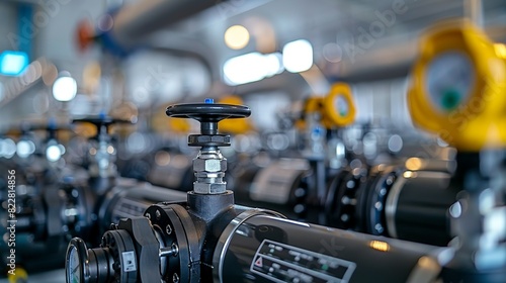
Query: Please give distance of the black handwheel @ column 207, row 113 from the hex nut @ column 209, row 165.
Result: roughly 8.2 cm
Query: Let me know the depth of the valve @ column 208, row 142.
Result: roughly 98.7 cm
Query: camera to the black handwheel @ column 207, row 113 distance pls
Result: roughly 95.7 cm
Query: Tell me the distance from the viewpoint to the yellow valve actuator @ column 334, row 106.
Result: roughly 186.6 cm
